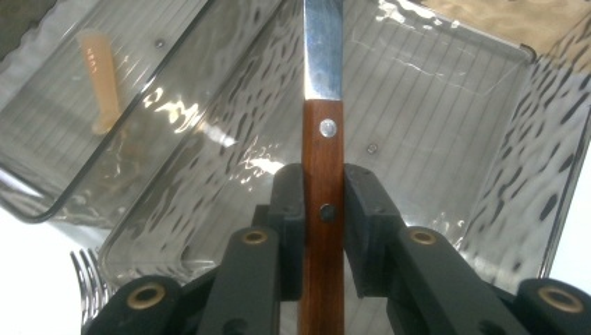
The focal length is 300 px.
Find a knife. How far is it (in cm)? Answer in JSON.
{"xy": [322, 302], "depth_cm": 8.3}
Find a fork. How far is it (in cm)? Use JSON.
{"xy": [96, 291], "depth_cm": 18.9}
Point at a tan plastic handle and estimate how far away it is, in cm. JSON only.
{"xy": [92, 39], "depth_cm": 21.8}
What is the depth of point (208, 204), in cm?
19.1
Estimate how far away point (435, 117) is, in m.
0.21
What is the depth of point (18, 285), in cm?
19.2
